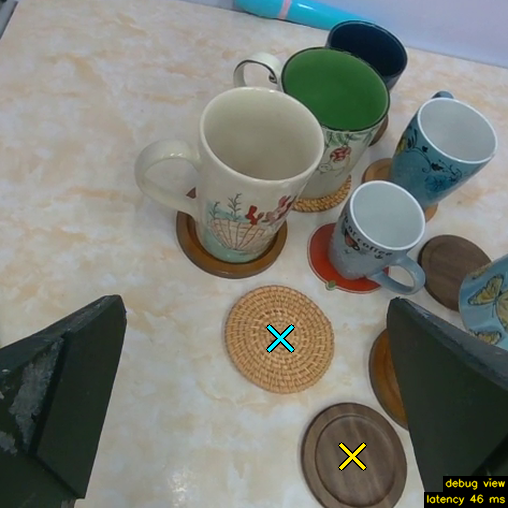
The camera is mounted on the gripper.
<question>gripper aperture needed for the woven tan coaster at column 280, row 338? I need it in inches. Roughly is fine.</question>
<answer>4</answer>
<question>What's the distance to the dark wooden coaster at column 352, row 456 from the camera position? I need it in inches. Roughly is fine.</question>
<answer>15</answer>
